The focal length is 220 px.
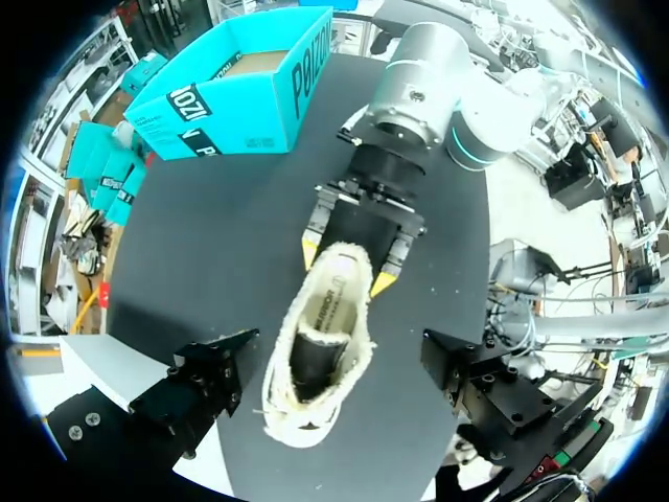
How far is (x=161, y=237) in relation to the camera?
27.6cm

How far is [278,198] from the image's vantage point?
0.991 feet

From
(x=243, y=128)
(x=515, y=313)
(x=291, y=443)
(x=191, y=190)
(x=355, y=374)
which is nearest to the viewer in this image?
(x=355, y=374)

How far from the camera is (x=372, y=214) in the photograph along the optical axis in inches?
12.04

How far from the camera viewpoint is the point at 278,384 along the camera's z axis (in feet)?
0.568

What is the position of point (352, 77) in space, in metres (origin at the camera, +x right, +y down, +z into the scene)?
(0.028, -0.402, 0.376)

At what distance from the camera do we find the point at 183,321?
255 mm

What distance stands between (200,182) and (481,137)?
1.428 ft

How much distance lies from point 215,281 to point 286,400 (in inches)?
7.34

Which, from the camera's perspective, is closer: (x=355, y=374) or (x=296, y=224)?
(x=355, y=374)

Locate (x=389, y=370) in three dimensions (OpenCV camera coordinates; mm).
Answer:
(66, 153, 264)

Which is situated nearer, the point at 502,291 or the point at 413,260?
the point at 413,260

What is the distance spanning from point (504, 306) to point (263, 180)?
1078 millimetres

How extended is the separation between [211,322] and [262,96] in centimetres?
29.8

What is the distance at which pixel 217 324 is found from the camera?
26.0cm

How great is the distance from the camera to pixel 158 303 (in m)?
0.255

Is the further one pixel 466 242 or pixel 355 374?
pixel 466 242

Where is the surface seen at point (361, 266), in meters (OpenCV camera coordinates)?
(0.024, 0.010, 0.249)

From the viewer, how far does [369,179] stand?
0.663 ft

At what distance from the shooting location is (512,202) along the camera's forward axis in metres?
1.224

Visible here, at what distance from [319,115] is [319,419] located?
0.454 meters

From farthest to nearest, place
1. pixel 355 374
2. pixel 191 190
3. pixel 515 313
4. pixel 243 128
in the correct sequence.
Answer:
pixel 515 313 > pixel 191 190 > pixel 243 128 > pixel 355 374

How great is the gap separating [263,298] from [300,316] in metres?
0.094
